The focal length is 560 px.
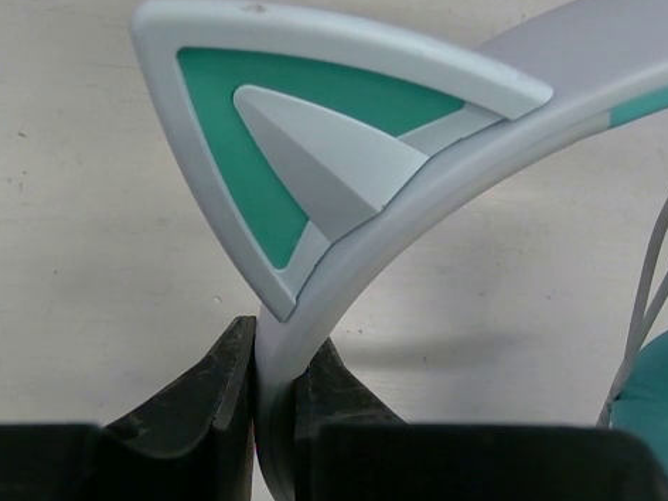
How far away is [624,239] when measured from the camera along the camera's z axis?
31.3cm

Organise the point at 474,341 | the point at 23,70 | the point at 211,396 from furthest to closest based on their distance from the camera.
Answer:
the point at 474,341
the point at 23,70
the point at 211,396

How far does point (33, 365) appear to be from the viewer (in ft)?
0.862

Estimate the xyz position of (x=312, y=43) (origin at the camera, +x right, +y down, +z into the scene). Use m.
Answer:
(-0.003, -0.026, 0.070)

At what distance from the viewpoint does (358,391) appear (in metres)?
0.094

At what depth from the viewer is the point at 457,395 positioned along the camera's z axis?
301 millimetres

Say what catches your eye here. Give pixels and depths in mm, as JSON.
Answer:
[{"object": "white-and-teal cat-ear headband", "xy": [455, 139], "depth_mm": 78}, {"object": "cat ear", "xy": [286, 125], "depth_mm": 76}]

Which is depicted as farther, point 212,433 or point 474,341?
point 474,341

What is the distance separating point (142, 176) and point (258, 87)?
21.2 cm

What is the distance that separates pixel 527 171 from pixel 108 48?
0.221 m

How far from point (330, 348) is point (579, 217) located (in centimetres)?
23.4

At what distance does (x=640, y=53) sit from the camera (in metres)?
0.074

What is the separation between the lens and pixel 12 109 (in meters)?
0.256

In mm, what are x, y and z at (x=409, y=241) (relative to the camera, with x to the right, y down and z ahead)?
(11, -1, 84)

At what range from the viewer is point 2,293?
0.850 feet

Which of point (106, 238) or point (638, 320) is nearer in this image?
point (106, 238)

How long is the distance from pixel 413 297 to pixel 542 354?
0.080m

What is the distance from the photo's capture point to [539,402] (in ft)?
1.014
